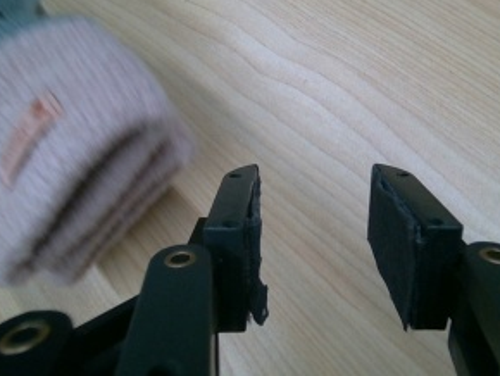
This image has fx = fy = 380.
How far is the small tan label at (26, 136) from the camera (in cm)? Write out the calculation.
True size ≈ 2.8 cm
Edge pixels: (1, 174), (54, 97)
Apparent size = √((54 − 1)² + (174 − 97)²) = 93 px
Depth = focal length × true size / apparent size = 380 × 2.8 / 93 = 11.4 cm
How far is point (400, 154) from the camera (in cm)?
17.4
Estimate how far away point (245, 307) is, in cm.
7.4
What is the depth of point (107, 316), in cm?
6.3
